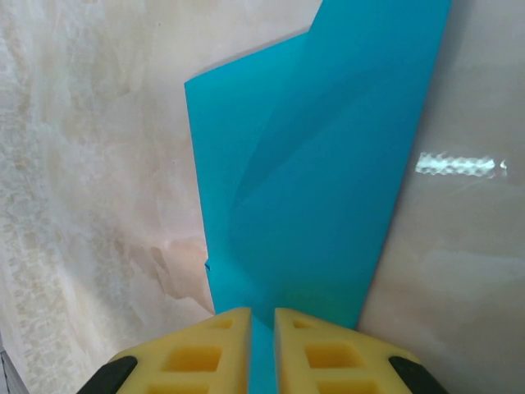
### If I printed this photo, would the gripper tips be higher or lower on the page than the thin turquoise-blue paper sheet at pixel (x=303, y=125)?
Lower.

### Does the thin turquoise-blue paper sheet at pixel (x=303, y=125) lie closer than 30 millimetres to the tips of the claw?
No.

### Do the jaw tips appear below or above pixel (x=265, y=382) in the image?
Above.

